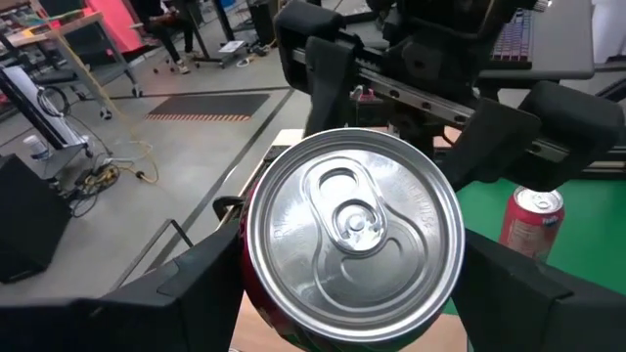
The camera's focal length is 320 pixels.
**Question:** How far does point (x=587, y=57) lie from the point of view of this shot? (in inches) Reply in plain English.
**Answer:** Point (x=587, y=57) is at a depth of 29.5 inches.

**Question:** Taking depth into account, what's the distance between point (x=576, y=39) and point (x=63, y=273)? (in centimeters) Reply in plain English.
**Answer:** Between point (x=576, y=39) and point (x=63, y=273), the distance is 269.7 centimeters.

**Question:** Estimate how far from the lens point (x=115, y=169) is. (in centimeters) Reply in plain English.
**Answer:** Looking through the camera, point (x=115, y=169) is about 278.1 centimeters away.

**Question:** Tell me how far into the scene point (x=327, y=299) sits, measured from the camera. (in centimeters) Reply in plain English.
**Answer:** Point (x=327, y=299) sits 7.7 centimeters from the camera.

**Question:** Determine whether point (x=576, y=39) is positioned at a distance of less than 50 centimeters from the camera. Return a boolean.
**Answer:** false

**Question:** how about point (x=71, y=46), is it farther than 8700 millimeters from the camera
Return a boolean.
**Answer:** false

